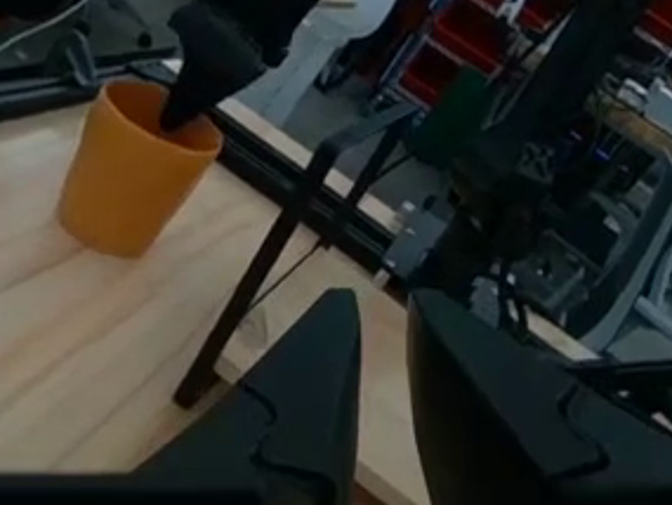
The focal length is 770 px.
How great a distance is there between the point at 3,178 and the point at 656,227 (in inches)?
68.39

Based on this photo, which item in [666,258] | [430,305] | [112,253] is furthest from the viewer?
[666,258]

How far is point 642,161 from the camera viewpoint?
252.3 cm

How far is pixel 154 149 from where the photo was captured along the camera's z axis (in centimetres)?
47.1

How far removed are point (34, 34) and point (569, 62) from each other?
237.2 cm

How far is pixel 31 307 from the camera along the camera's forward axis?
1.442ft

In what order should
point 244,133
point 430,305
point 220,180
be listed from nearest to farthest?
point 430,305
point 220,180
point 244,133

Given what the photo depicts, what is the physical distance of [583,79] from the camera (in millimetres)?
639

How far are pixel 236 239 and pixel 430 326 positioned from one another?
1.852 feet

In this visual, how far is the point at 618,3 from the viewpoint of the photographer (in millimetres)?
605

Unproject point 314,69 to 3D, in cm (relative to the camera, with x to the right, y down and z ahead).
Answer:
(-7.7, -65.9, 270.9)

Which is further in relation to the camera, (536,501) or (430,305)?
(430,305)

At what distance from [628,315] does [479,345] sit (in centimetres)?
203.5

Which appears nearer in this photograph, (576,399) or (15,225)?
(576,399)

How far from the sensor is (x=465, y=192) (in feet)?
2.247

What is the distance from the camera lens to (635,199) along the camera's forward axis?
2483 millimetres

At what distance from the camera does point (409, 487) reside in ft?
1.413

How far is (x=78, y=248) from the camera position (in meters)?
0.509

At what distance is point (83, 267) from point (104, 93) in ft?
0.375

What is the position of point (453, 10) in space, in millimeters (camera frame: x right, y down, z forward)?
(571, -1173, 3636)

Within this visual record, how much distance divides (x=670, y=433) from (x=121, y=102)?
2.023 feet

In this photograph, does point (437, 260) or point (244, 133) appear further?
point (244, 133)

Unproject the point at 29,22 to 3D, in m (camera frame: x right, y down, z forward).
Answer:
(-1.064, -0.798, 2.565)
